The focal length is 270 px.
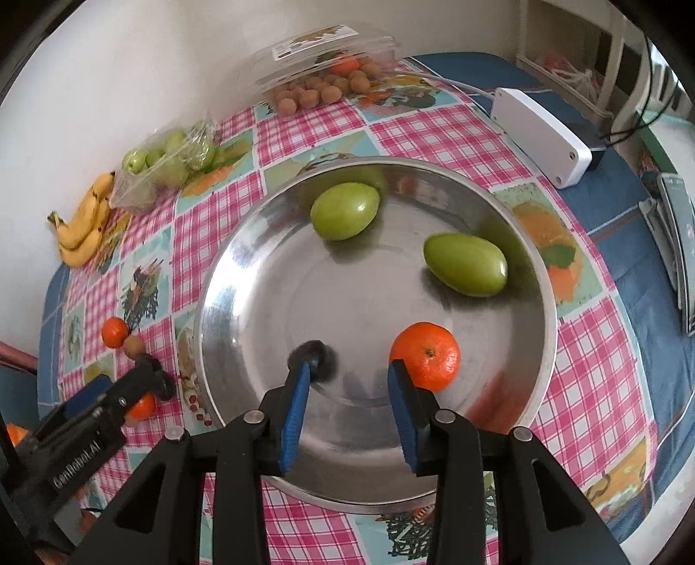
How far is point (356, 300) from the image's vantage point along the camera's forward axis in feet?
0.60

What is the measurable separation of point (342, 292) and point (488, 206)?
11.7 cm

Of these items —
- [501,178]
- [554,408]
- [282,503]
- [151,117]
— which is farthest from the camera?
[151,117]

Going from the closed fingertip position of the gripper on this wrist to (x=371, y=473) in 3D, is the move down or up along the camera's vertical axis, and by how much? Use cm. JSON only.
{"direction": "down", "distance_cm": 6.8}

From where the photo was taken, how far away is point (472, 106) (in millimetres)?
220

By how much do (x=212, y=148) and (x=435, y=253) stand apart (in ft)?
1.00

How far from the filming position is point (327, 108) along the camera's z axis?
273 millimetres

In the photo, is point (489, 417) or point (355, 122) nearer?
point (489, 417)

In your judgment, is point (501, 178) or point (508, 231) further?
point (501, 178)

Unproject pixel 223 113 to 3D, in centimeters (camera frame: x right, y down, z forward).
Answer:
(-20.2, -30.4, 32.5)

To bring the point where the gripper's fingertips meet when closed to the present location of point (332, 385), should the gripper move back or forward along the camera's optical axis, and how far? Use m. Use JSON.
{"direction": "forward", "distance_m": 0.038}

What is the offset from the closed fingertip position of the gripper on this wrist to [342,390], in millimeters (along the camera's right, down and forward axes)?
(-4, 22, 36)

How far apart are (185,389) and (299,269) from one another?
145 mm

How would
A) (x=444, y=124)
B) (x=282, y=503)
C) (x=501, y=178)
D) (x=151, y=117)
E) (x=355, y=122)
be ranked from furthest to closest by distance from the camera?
(x=151, y=117) > (x=355, y=122) > (x=444, y=124) > (x=501, y=178) > (x=282, y=503)

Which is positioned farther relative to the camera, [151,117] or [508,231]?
[151,117]

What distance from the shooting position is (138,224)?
0.29 metres

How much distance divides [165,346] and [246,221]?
0.14 metres

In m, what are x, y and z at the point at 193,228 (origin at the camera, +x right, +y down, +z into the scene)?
(-0.165, -0.076, 0.248)

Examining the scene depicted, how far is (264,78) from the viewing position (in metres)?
0.21

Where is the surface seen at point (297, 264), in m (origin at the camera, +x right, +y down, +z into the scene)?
(-0.038, -0.027, 0.202)

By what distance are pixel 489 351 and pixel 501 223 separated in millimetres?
82

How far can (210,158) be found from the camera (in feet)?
0.91

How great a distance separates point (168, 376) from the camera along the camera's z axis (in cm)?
18.8

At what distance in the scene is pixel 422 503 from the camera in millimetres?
103

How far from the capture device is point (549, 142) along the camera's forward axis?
15.5 cm

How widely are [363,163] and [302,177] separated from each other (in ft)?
0.16

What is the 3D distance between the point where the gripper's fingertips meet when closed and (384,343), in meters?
0.05
